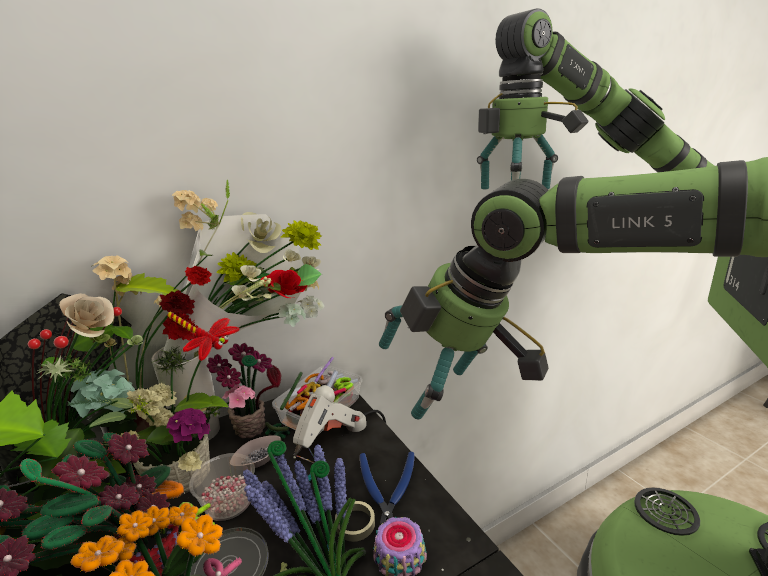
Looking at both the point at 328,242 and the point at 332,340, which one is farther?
the point at 332,340

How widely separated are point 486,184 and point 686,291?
1022mm

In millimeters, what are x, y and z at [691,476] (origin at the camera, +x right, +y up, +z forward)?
(1018, -624, 1495)

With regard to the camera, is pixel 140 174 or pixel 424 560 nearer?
pixel 424 560

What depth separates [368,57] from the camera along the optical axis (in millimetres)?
692

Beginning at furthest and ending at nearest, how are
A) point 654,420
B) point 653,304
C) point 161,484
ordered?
1. point 654,420
2. point 653,304
3. point 161,484

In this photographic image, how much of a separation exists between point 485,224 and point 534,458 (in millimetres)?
1093

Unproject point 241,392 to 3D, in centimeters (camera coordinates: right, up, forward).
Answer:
(-19.0, -14.0, 60.4)

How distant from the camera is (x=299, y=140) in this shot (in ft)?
2.226

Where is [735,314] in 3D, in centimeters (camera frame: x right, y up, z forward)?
(58.7, -4.4, 75.4)

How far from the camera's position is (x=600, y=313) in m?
1.220

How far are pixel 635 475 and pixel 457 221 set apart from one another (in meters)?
1.209

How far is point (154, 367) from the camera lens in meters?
0.624

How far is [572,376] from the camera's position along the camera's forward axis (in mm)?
1247

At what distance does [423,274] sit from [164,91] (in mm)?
517

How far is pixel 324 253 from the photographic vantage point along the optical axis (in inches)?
29.79

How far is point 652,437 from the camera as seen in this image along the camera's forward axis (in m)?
1.596

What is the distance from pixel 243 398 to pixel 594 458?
1.286 m

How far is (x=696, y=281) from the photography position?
143.3cm

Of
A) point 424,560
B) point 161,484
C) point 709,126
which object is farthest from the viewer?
point 709,126

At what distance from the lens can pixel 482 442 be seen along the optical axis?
3.724 feet

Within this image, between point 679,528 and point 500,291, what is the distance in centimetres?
102.3

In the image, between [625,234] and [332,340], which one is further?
[332,340]
